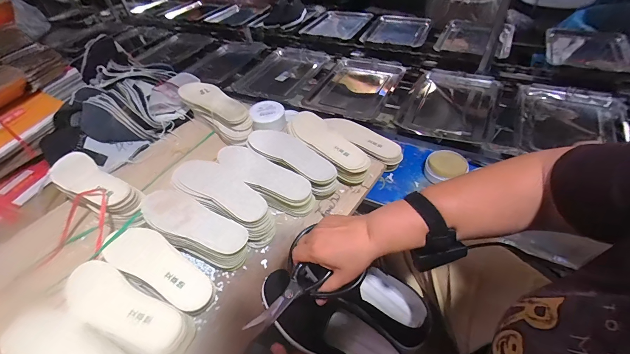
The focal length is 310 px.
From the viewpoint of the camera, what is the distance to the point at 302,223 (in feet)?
2.261

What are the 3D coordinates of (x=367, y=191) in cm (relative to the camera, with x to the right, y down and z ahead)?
(12.7, 3.5, 75.3)

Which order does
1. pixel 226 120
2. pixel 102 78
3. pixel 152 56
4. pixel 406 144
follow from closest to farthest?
1. pixel 226 120
2. pixel 406 144
3. pixel 102 78
4. pixel 152 56

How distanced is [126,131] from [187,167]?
0.294 meters

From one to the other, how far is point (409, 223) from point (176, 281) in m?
0.402

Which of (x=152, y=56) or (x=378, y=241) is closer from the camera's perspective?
(x=378, y=241)

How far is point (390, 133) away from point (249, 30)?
992 mm

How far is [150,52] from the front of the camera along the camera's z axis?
84.41 inches

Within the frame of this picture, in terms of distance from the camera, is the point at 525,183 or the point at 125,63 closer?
the point at 525,183

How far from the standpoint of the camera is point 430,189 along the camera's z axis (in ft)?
1.327

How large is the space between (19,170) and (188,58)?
0.997 m

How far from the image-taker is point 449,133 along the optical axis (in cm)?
86.6

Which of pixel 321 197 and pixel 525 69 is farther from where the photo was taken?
pixel 525 69

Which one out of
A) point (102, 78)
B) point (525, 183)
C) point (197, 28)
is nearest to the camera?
point (525, 183)

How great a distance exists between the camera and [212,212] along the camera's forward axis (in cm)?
61.0

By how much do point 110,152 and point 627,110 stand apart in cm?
147.9

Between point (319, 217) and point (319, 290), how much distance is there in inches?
11.30

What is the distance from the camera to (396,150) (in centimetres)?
82.5

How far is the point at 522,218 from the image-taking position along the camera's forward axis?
0.363 meters

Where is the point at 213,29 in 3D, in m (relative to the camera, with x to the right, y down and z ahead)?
(-0.569, -0.832, 1.735)

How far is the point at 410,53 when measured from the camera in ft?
4.318

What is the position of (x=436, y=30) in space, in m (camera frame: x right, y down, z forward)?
(0.591, -0.710, 1.499)

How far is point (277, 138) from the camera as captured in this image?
775mm
